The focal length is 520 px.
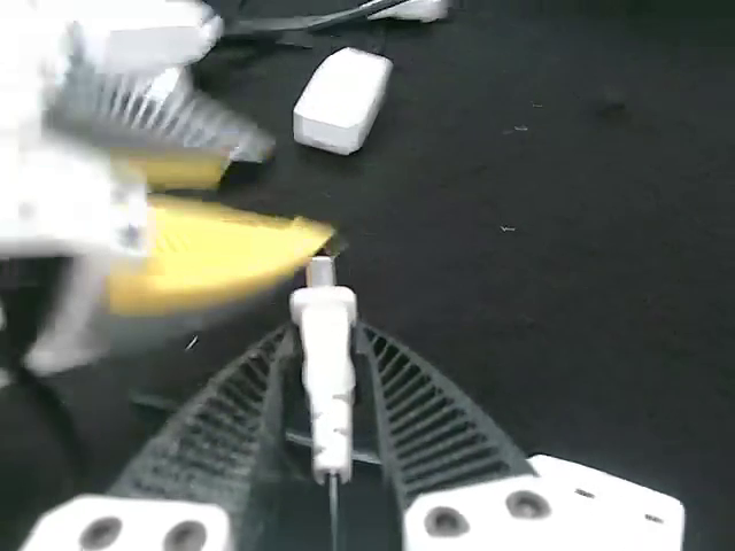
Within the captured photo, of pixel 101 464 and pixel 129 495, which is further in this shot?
pixel 101 464

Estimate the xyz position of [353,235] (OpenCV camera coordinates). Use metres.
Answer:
(-0.004, -0.014, 0.229)

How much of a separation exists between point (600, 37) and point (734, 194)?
0.119 m

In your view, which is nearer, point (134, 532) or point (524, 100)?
point (134, 532)

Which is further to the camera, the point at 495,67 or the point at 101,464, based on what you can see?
the point at 495,67

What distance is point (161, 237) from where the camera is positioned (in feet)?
0.337

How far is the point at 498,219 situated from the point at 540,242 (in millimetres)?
21

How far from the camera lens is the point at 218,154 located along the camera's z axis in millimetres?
146

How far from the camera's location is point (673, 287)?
22.7 centimetres

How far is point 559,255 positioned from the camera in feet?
0.758

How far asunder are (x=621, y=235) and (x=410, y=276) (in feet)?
0.331

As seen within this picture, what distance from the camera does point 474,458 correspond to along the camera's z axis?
8.8cm

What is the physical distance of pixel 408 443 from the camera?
9.1 centimetres

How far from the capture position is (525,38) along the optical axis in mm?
301

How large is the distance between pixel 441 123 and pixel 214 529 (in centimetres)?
23.0

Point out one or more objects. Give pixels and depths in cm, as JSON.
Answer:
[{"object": "white two-prong plug", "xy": [322, 346], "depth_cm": 11.9}]

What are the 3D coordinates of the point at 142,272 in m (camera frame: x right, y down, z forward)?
(-0.039, 0.001, 0.094)

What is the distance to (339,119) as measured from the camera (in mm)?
235
